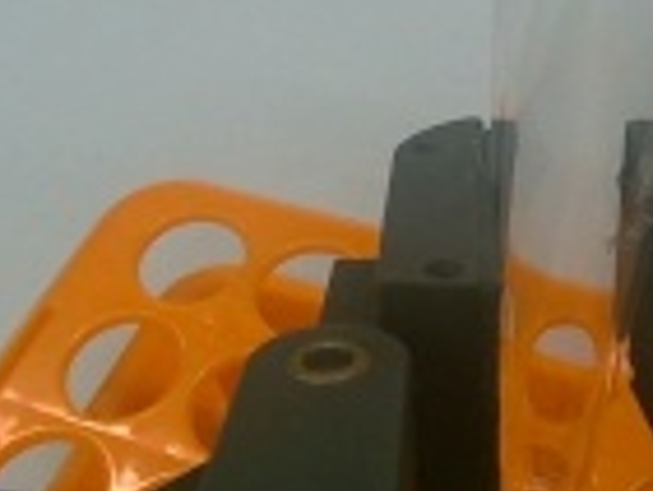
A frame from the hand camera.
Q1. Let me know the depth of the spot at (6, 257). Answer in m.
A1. About 0.247m.

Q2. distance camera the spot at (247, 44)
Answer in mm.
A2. About 283mm.

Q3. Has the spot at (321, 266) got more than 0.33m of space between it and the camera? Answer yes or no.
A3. No.

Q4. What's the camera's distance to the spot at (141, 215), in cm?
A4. About 18.5cm.

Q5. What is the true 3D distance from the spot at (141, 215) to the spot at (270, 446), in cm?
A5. About 12.3cm.

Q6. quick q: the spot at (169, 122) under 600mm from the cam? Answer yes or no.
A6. Yes.

